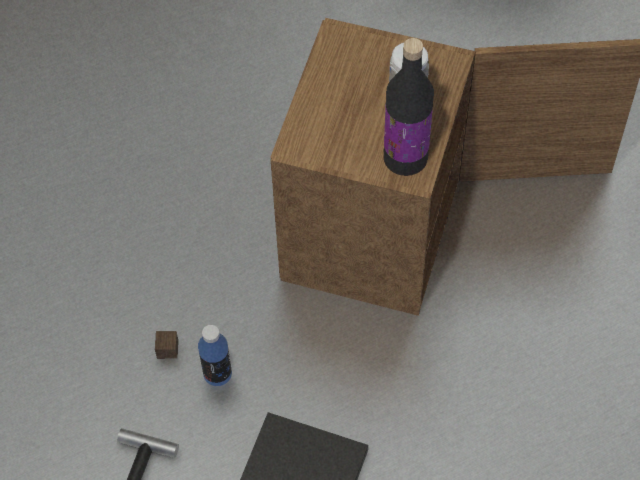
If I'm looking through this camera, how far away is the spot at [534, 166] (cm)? 286 centimetres
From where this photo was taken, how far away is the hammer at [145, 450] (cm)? 257 centimetres
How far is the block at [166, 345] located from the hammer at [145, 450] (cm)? 21 centimetres
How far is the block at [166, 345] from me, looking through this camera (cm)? 267 centimetres
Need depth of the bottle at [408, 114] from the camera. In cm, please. 225 centimetres
